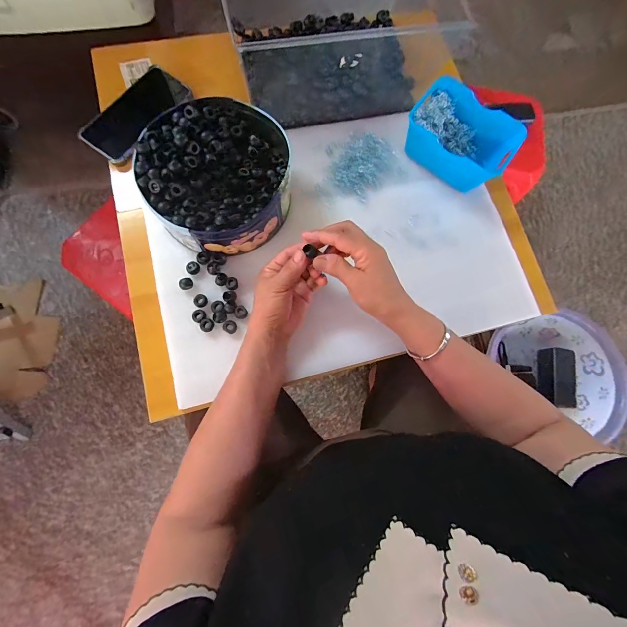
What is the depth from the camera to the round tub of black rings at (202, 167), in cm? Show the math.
Opposite edges: (212, 96), (212, 252)
True size across the line of sight ≈ 20.6 cm
Size in pixels = 252 - 96 = 156 px
Focal length ≈ 310 px
Depth = focal length × true size / size in pixels = 310 × 20.6 / 156 = 40.9 cm
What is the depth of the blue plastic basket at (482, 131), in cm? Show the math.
Opposite edges: (413, 106), (507, 167)
True size across the line of sight ≈ 16.5 cm
Size in pixels = √((507 - 413)² + (167 - 106)²) = 112 px
Depth = focal length × true size / size in pixels = 310 × 16.5 / 112 = 45.7 cm
